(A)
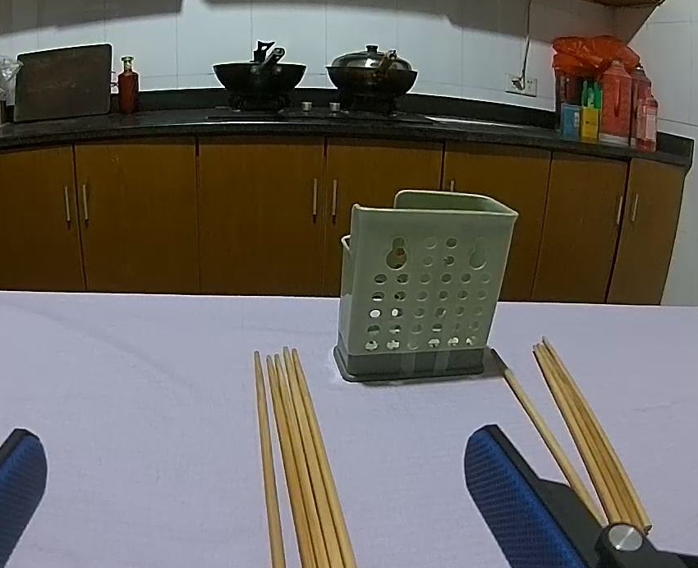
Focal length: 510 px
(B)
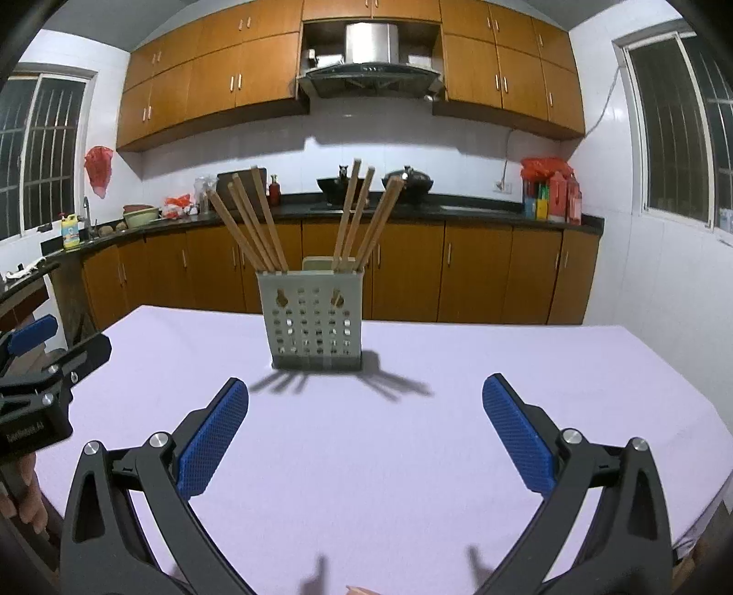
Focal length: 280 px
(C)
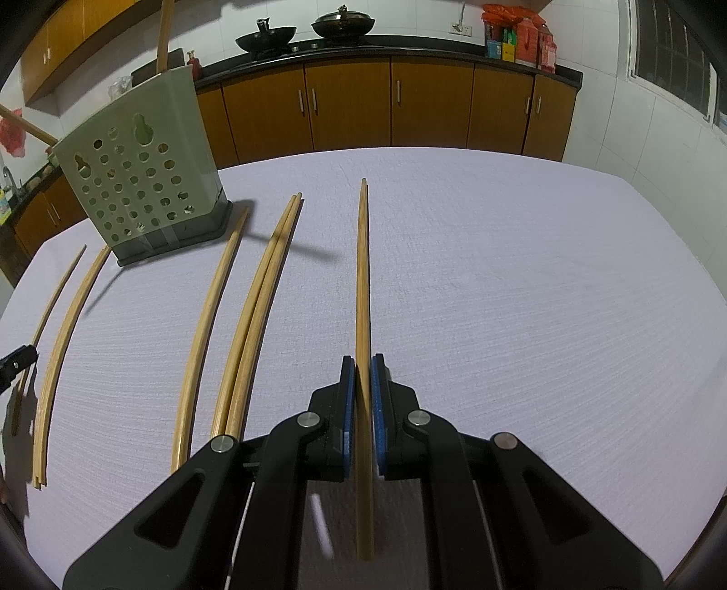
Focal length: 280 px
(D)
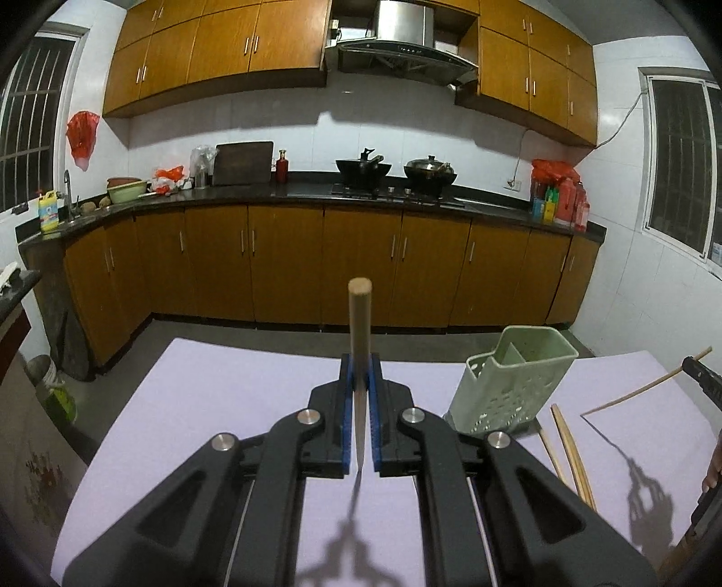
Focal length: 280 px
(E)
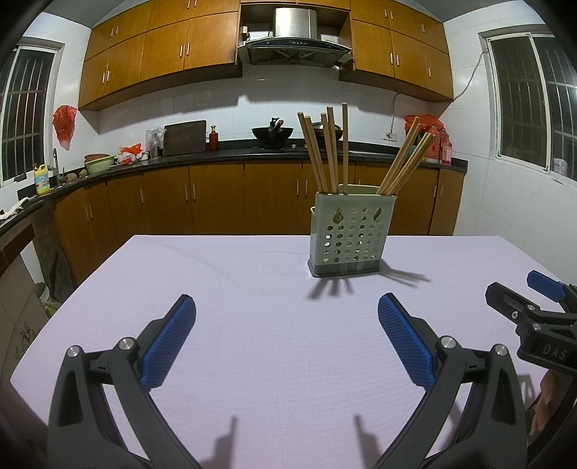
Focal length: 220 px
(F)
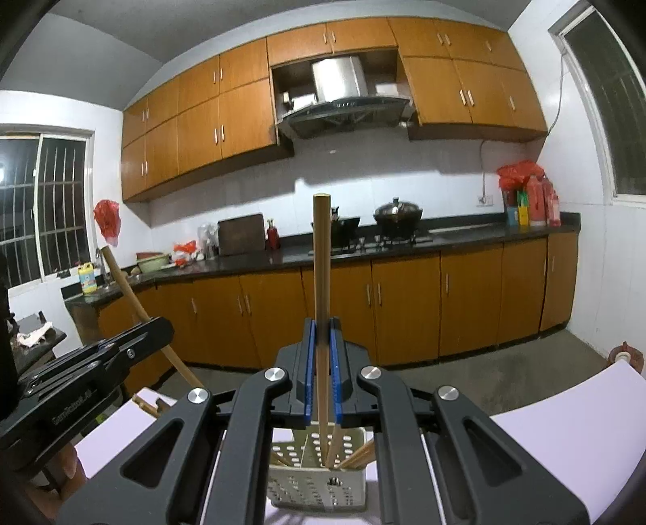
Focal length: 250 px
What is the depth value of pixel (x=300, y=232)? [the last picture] Roughly 191 cm.
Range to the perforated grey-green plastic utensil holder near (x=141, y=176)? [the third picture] Roughly 15 cm.
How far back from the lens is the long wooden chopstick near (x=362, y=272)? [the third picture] Roughly 17 cm.
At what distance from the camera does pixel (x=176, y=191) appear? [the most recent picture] Roughly 204 cm.
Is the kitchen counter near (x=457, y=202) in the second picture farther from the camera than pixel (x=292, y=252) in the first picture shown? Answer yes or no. Yes.
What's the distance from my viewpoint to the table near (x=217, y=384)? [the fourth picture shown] Roughly 36 cm.
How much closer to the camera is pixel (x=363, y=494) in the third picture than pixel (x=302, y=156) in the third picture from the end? 157 cm.
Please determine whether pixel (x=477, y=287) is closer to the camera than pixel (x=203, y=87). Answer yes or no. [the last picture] Yes.
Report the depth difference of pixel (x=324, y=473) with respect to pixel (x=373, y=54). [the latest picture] Roughly -111 cm.
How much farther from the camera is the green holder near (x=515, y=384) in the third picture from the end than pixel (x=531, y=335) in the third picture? 11 cm.
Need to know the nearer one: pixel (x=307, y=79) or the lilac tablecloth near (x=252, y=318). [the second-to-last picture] The lilac tablecloth near (x=252, y=318).
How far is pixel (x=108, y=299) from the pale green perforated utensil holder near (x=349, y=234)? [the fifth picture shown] Roughly 43 cm.
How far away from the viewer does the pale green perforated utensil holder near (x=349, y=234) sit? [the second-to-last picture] Roughly 35 cm.
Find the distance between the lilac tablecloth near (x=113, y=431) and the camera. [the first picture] Roughly 31 cm.
